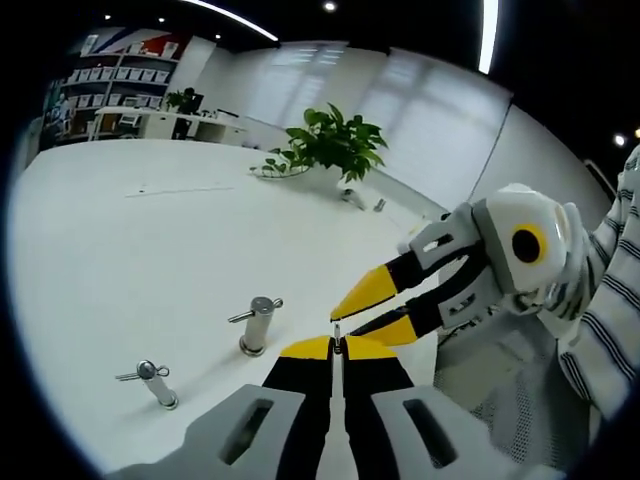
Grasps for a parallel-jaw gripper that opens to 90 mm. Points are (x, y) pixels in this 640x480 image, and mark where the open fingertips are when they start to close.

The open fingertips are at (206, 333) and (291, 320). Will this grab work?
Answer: Yes

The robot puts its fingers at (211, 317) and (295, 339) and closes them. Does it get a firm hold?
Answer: No

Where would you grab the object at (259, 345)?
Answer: [[246, 304], [262, 353]]

